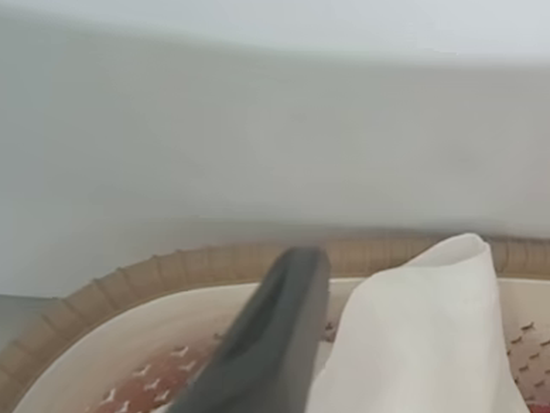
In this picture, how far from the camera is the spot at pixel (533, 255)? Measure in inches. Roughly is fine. 8 in
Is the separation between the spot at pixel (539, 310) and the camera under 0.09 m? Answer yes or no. no
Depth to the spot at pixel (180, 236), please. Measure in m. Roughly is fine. 0.22 m
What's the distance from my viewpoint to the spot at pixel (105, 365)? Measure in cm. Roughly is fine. 24 cm
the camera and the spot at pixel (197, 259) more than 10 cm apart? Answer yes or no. yes
